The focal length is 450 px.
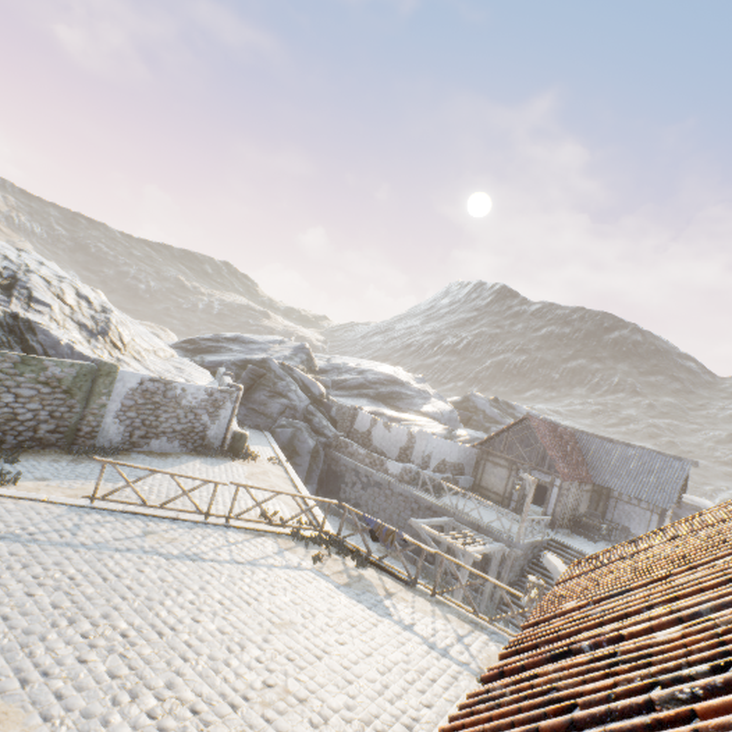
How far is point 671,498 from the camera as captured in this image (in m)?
25.3

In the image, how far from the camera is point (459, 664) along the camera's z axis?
9.48m

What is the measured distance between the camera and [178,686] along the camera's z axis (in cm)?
693

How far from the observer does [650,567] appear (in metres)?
5.24

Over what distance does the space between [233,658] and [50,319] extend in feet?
61.6

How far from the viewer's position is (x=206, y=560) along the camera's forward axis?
1093 centimetres

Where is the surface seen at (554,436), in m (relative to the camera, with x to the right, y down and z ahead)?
(11.96, 4.49, 27.62)

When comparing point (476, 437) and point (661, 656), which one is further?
point (476, 437)

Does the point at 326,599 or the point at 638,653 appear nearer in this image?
the point at 638,653

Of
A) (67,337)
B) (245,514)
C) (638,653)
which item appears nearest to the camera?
(638,653)

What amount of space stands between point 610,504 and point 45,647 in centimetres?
2960

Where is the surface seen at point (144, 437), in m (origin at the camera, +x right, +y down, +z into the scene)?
(-8.63, 2.84, 17.87)

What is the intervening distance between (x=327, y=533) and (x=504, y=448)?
16485mm

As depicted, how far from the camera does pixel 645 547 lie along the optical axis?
21.6ft

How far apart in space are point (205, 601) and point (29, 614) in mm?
2877

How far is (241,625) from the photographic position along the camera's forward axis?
881cm

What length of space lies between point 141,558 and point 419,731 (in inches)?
266

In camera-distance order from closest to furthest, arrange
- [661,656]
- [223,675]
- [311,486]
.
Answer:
[661,656] < [223,675] < [311,486]

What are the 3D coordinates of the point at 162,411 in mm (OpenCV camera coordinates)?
(-8099, 1842, 18227)

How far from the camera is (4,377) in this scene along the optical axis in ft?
45.7

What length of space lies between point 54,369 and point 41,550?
737 centimetres

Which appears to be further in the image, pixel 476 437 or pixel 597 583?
pixel 476 437

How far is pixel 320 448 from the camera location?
97.2 ft
